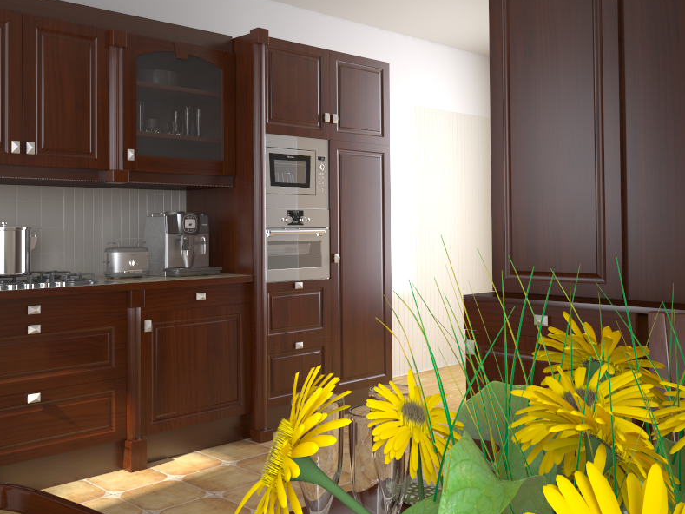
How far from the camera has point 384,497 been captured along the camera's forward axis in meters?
0.56

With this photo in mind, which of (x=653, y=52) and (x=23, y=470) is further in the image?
(x=23, y=470)

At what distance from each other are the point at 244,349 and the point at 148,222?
799 mm

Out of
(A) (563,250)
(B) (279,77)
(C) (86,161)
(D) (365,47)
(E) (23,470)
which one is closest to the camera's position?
(A) (563,250)

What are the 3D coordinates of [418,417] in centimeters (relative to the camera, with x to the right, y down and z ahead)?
(4, 9, 42)

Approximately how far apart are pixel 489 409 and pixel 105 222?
368cm

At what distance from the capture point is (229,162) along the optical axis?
385 cm

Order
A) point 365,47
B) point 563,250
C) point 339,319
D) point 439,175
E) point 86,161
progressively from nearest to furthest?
1. point 563,250
2. point 86,161
3. point 339,319
4. point 365,47
5. point 439,175

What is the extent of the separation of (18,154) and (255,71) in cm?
121

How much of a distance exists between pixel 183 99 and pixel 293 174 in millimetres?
708

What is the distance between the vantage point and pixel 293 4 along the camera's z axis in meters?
4.71

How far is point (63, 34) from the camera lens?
127 inches

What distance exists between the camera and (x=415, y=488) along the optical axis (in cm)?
85

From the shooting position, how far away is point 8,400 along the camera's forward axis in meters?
2.99

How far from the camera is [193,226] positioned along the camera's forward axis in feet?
12.5

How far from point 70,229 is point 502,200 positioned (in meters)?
2.13

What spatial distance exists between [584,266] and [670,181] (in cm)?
40

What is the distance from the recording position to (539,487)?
31 centimetres

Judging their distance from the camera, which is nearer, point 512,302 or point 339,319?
point 512,302

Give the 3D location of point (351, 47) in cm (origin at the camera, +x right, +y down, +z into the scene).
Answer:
(6, -142, 512)

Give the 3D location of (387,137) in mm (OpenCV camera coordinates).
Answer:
(268, -709, 4527)

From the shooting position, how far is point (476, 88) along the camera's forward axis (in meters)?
6.14
